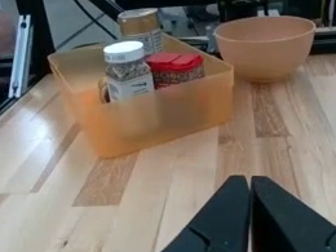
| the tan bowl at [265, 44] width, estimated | 13.2cm |
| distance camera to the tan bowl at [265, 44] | 56.7cm |
